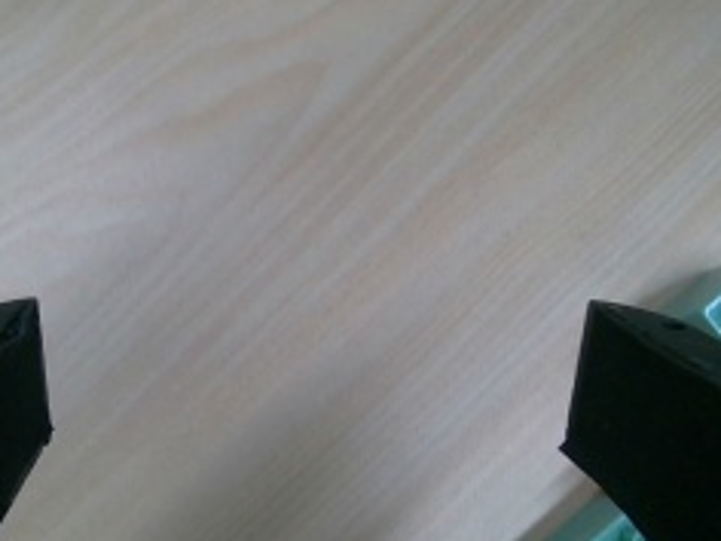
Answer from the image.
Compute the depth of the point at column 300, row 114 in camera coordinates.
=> 7.8 inches or so.
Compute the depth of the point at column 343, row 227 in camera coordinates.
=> 7.4 inches or so.
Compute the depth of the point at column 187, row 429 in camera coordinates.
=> 6.5 inches or so.
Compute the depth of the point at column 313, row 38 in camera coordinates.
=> 8.1 inches or so.
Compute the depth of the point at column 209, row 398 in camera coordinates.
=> 6.6 inches or so.
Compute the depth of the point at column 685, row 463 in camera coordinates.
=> 3.3 inches or so.
